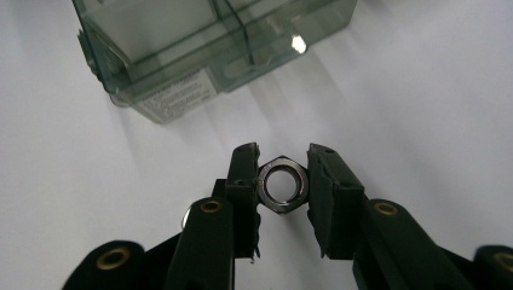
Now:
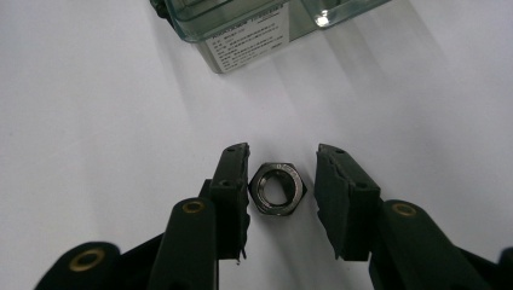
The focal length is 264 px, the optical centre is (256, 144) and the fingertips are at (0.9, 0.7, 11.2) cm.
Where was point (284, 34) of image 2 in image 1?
[210, 88]
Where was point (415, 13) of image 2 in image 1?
[321, 64]
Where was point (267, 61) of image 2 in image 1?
[201, 109]
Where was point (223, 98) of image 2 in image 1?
[164, 144]
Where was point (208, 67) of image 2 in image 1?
[148, 119]
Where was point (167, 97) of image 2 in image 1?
[116, 146]
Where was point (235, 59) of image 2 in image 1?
[170, 112]
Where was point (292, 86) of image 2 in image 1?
[221, 130]
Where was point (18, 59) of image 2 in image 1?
out of view
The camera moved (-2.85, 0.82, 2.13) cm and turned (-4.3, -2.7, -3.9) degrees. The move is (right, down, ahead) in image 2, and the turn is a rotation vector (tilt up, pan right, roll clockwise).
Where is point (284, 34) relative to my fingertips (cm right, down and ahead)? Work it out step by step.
In image 1: (210, 88)
Lens distortion: small
Corrected for the turn = (210, 88) rotated by (4.3, 2.7, 3.9) degrees = (227, 65)
Shift in x = 227 - 284 = -57 px
Pixels from centre = 227 - 256 = -29 px
Depth = (focal length × move right - pixels from centre × move ahead) / shift = (264 × (-2.85) - (-29) × 2.13) / (-57) = (-752.4 - (-61.77)) / (-57) = -690.63 / (-57) = 12.1 cm
Right of the camera = (x - centre x) × depth / focal length = (284 - 256) × 12.1 / 264 = 1.3 cm
Down from the camera = (y - centre y) × depth / focal length = (34 - 144) × 12.1 / 264 = -5.0 cm
From the fingertips = (right, down, depth) - fingertips = (1.3, -5.0, 12.1) - (0.9, 0.7, 11.2) = (0.4, -5.7, 0.9) cm
Would the fingertips close on that exact spot? no
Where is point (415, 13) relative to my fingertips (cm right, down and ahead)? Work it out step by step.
In image 1: (321, 64)
Lens distortion: small
Corrected for the turn = (321, 64) rotated by (4.3, 2.7, 3.9) degrees = (342, 46)
Shift in x = 342 - 415 = -73 px
Pixels from centre = 342 - 256 = 86 px
Depth = (focal length × move right - pixels from centre × move ahead) / shift = (264 × (-2.85) - 86 × 2.13) / (-73) = (-752.4 - 183.18) / (-73) = -935.58 / (-73) = 12.8 cm
Right of the camera = (x - centre x) × depth / focal length = (415 - 256) × 12.8 / 264 = 7.7 cm
Down from the camera = (y - centre y) × depth / focal length = (13 - 144) × 12.8 / 264 = -6.4 cm
From the fingertips = (right, down, depth) - fingertips = (7.7, -6.4, 12.8) - (0.9, 0.7, 11.2) = (6.8, -7.1, 1.6) cm
Would the fingertips close on that exact spot? no
